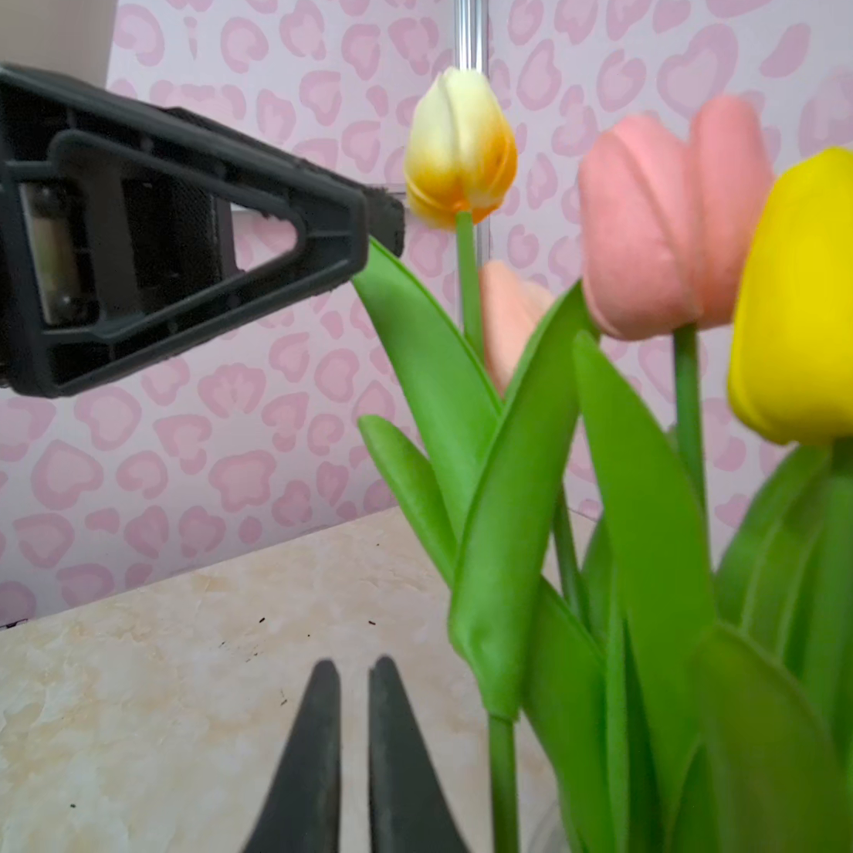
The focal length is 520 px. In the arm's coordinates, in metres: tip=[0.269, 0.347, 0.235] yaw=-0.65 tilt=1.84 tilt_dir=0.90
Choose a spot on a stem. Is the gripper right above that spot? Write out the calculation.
Stem: pixel (501, 729)
Spot straight below the gripper: below the picture
Offset right in the picture ~ 0.028 m
Offset up in the picture ~ -0.001 m
Picture right, in the arm's axes = (cos(yaw), sin(yaw)) = (cos(-0.65), sin(-0.65)) = (0.796, -0.605)
Picture up, in the arm's axes = (-sin(yaw), cos(yaw)) = (0.605, 0.796)
Move = offset right * picture right + offset up * picture up = 0.028 * (0.796, -0.605) + (-0.001) * (0.605, 0.796) = (0.022, -0.018) m
New position = tip + move = (0.269, 0.347) + (0.022, -0.018) = (0.291, 0.329) m
Distance to move = sqrt(0.022**2 + (-0.018)**2) = 0.028 m
Lined up (within 0.02 m)? 0.028 >= 0.02, so no
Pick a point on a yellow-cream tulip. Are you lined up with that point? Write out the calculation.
Yellow-cream tulip: pixel (449, 140)
Spot straight below the gripper: below the picture
Offset right in the picture ~ 0.035 m
Offset up in the picture ~ 0.060 m
Picture right, in the arm's axes = (cos(yaw), sin(yaw)) = (cos(-0.65), sin(-0.65)) = (0.796, -0.605)
Picture up, in the arm's axes = (-sin(yaw), cos(yaw)) = (0.605, 0.796)
Move = offset right * picture right + offset up * picture up = 0.035 * (0.796, -0.605) + 0.060 * (0.605, 0.796) = (0.064, 0.027) m
New position = tip + move = (0.269, 0.347) + (0.064, 0.027) = (0.333, 0.374) m
Distance to move = sqrt(0.064**2 + 0.027**2) = 0.069 m
Lined up (within 0.02 m)? 0.069 >= 0.02, so no
